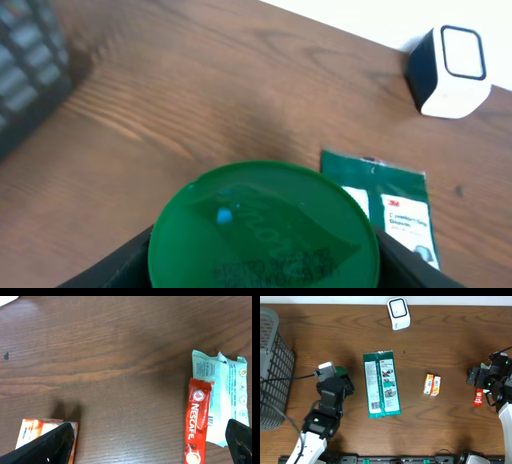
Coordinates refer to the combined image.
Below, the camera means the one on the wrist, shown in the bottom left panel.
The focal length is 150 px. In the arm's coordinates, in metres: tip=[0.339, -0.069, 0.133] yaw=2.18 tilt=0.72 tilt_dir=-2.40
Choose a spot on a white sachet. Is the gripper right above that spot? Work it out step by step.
White sachet: pixel (228, 397)
Spot straight below the gripper: (157, 428)
Offset right in the image ≈ 0.097 m
Offset up in the image ≈ 0.042 m
Image right, in the arm's axes = (cos(yaw), sin(yaw)) = (cos(2.18), sin(2.18)) = (-0.572, 0.820)
Image up, in the arm's axes = (-sin(yaw), cos(yaw)) = (-0.820, -0.572)
Move = offset right × image right + offset up × image up = 0.097 × (-0.572, 0.820) + 0.042 × (-0.820, -0.572) = (-0.090, 0.056) m
Goal = tip + move = (0.339, -0.069) + (-0.090, 0.056) = (0.249, -0.013) m
Distance to move = √((-0.090)² + 0.056²) = 0.106 m
Lined up (within 0.02 m)? 0.106 ≥ 0.02, so no
